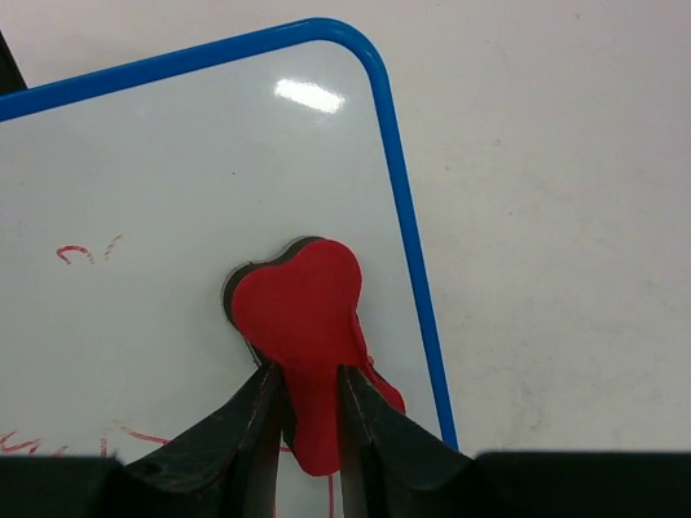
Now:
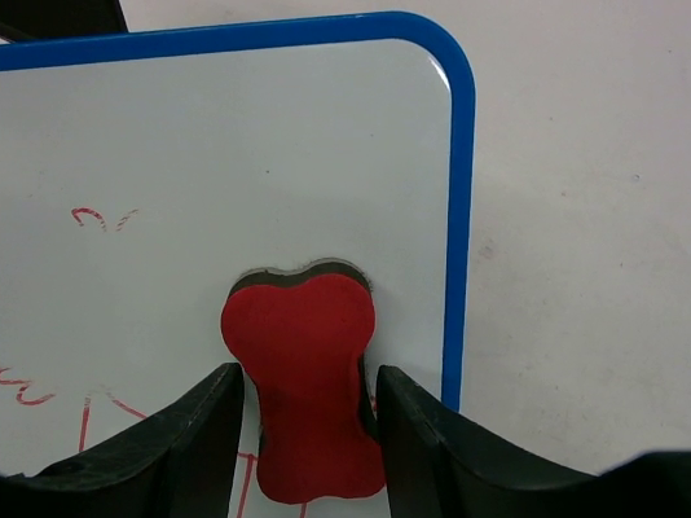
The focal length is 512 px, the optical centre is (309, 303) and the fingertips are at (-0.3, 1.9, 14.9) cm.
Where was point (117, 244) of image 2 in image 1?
[106, 273]
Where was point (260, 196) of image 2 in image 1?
[233, 197]
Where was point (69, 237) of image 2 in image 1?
[56, 279]
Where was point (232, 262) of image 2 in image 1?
[216, 264]
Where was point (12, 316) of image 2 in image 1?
[9, 375]
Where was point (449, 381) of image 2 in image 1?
[427, 329]
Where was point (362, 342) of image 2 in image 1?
[355, 297]
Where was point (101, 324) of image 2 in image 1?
[104, 357]
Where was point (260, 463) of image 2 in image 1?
[295, 443]
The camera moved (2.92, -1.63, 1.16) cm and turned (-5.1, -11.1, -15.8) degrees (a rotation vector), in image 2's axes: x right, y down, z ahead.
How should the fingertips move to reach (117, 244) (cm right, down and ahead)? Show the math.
In image 1: (106, 273)
Lens distortion: small
Without the rotation = (106, 273) rotated by (5.1, 11.1, 15.8) degrees = (232, 191)
Shift in x = 232 - 117 = 115 px
Pixels from centre = 232 - 309 = -77 px
Depth = (focal length * move right - pixels from centre * move ahead) / shift = (512 * 2.92 - (-77) * 1.16) / 115 = (1495.04 - (-89.32)) / 115 = 1584.36 / 115 = 13.8 cm
Right of the camera = (x - centre x) * depth / focal length = (117 - 309) * 13.8 / 512 = -5.2 cm
Down from the camera = (y - centre y) * depth / focal length = (244 - 303) * 13.8 / 512 = -1.6 cm
Offset = (right, down, depth) - fingertips = (-5.2, -1.6, 13.8) - (-0.3, 1.9, 14.9) = (-4.9, -3.5, -1.1) cm
Would the fingertips close on that exact spot? no
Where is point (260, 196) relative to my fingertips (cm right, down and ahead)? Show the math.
In image 1: (233, 197)
Lens distortion: small
Without the rotation = (233, 197) rotated by (5.1, 11.1, 15.8) degrees = (370, 146)
Shift in x = 370 - 260 = 110 px
Pixels from centre = 370 - 309 = 61 px
Depth = (focal length * move right - pixels from centre * move ahead) / shift = (512 * 2.92 - 61 * 1.16) / 110 = (1495.04 - 70.76) / 110 = 1424.28 / 110 = 12.9 cm
Right of the camera = (x - centre x) * depth / focal length = (260 - 309) * 12.9 / 512 = -1.2 cm
Down from the camera = (y - centre y) * depth / focal length = (196 - 303) * 12.9 / 512 = -2.7 cm
Offset = (right, down, depth) - fingertips = (-1.2, -2.7, 12.9) - (-0.3, 1.9, 14.9) = (-0.9, -4.6, -2.0) cm
Would the fingertips close on that exact spot? no
